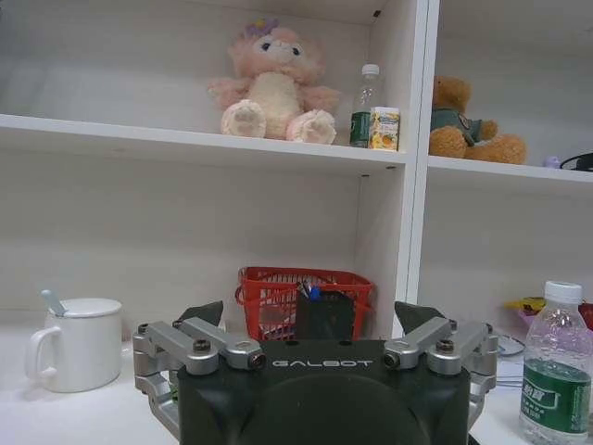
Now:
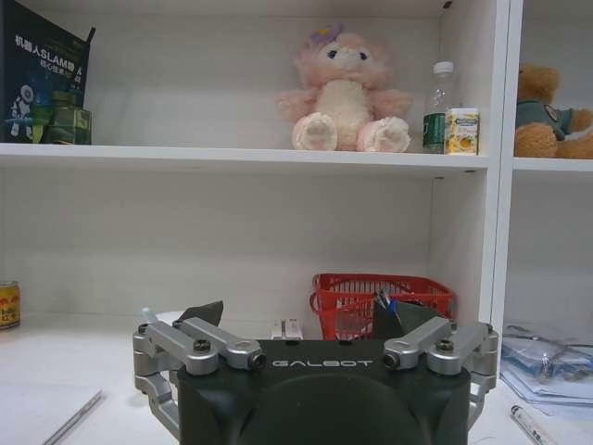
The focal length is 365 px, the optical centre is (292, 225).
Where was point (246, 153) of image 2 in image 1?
[171, 135]
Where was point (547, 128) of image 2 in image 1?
[457, 131]
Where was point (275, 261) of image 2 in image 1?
[202, 253]
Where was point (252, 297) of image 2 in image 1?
[176, 290]
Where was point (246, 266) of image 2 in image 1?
[171, 258]
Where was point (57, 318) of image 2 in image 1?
out of view
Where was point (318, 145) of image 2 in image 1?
[245, 131]
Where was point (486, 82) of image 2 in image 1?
[407, 85]
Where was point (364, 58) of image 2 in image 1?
[297, 54]
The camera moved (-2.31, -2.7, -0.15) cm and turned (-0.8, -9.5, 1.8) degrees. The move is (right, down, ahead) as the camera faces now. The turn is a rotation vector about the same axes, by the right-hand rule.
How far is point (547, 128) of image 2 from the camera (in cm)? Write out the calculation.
Same point in image 1: (457, 131)
Lens distortion: small
Without the rotation = (457, 131) rotated by (0.8, 9.5, -1.8) degrees = (534, 110)
Shift in y = 110 - 128 = -18 px
Pixels from centre = 110 - 225 = -115 px
Depth = (focal length · move down - pixels from centre · move ahead) / shift = (365 · (-2.7) - (-115) · (-0.15)) / (-18) = (-985.5 - 17.25) / (-18) = -1002.75 / (-18) = 55.7 cm
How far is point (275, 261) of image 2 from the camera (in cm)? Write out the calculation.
Same point in image 1: (202, 253)
Lens distortion: small
Without the rotation = (202, 253) rotated by (0.8, 9.5, -1.8) degrees = (265, 249)
Shift in y = 249 - 261 = -12 px
Pixels from centre = 249 - 225 = 24 px
Depth = (focal length · move down - pixels from centre · move ahead) / shift = (365 · (-2.7) - 24 · (-0.15)) / (-12) = (-985.5 - (-3.6)) / (-12) = -981.9 / (-12) = 81.8 cm
